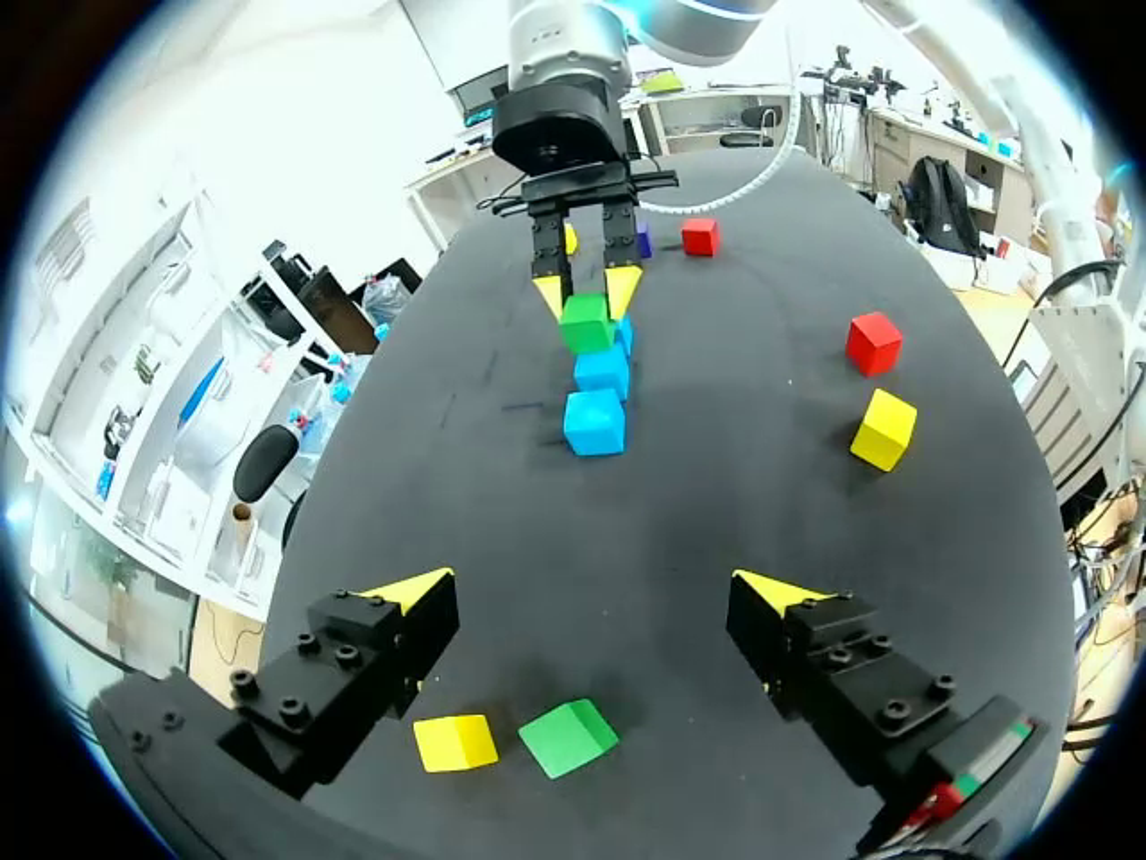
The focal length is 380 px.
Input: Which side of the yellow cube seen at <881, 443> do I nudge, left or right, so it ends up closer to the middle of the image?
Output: right
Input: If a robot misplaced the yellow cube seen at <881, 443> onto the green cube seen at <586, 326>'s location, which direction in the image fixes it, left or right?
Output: right
